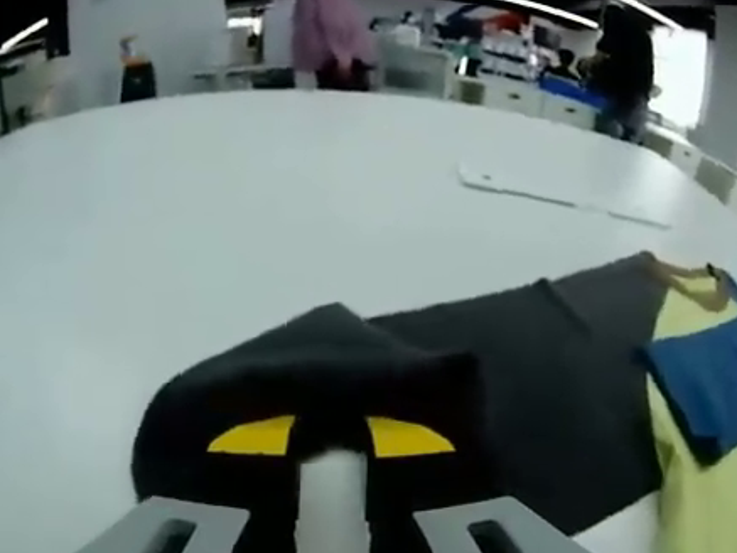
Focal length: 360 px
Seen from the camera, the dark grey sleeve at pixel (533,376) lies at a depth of 15.2 centimetres.
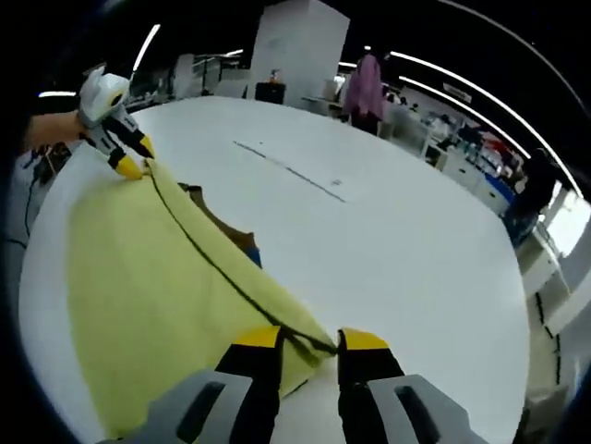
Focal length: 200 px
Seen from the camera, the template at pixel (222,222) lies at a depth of 19.1 centimetres.
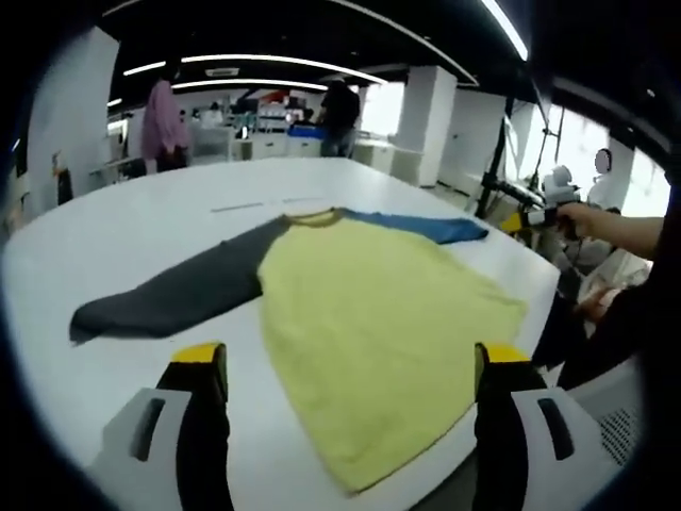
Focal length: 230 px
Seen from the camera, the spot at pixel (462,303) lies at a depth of 29.1 centimetres.
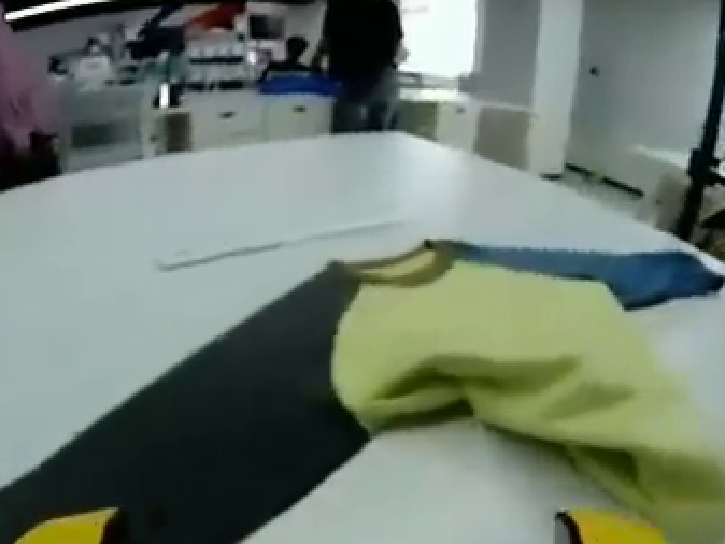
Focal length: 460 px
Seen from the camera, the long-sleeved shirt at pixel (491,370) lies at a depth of 24.3 centimetres.
